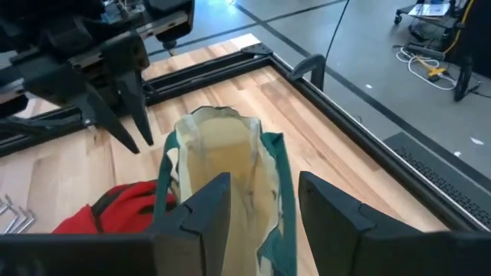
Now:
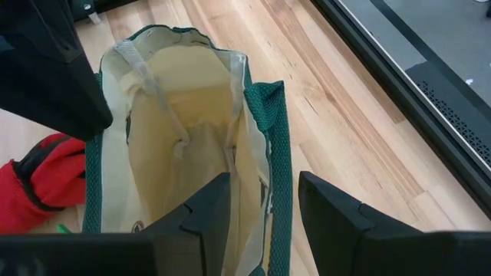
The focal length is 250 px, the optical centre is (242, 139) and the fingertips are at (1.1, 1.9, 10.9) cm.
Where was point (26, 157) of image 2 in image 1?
[97, 202]
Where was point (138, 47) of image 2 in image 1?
[194, 118]
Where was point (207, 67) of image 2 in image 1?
[234, 130]
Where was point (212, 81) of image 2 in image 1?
[237, 139]
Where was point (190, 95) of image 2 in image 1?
[222, 150]
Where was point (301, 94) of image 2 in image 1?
[299, 155]
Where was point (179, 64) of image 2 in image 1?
[218, 128]
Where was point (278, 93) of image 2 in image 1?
[280, 140]
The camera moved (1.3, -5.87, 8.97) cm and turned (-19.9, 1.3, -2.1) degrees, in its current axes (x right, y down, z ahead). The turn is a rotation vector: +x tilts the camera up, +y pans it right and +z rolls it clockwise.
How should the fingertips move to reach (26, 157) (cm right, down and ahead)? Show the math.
In image 1: (97, 202)
Lens distortion: small
Without the rotation = (97, 202) rotated by (19.9, -1.3, 2.1) degrees = (92, 109)
Disparity in x = 92 − 26 = 66 px
Pixels from centre = 92 − 242 = -150 px
Depth = (focal length × move right − pixels from centre × move ahead) ÷ disparity = (250 × 1.3 − (-150) × 8.97) ÷ 66 = (325 − (-1345.5)) ÷ 66 = 1670.5 ÷ 66 = 25.3 cm
Right of the camera ≈ -22.1 cm
Down from the camera ≈ 1.9 cm
Offset = (right, down, depth) − fingertips = (-22.1, 1.9, 25.3) − (1.1, 1.9, 10.9) = (-23.2, 0.0, 14.4) cm
Between the fingers? no
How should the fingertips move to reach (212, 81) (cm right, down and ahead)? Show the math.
In image 1: (237, 139)
Lens distortion: small
Without the rotation = (237, 139) rotated by (19.9, -1.3, 2.1) degrees = (232, 48)
Disparity in y = 48 − 81 = -33 px
Pixels from centre = 48 − 139 = -91 px
Depth = (focal length × move down − pixels from centre × move ahead) ÷ disparity = (250 × (-5.87) − (-91) × 8.97) ÷ (-33) = (-1467.5 − (-816.27)) ÷ (-33) = -651.23 ÷ (-33) = 19.7 cm
Right of the camera = (x − centre x) × depth ÷ focal length = (212 − 242) × 19.7 ÷ 250 = -2.4 cm
Down from the camera = (y − centre y) × depth ÷ focal length = (81 − 139) × 19.7 ÷ 250 = -4.6 cm
Offset = (right, down, depth) − fingertips = (-2.4, -4.6, 19.7) − (1.1, 1.9, 10.9) = (-3.5, -6.5, 8.8) cm
Between the fingers? no
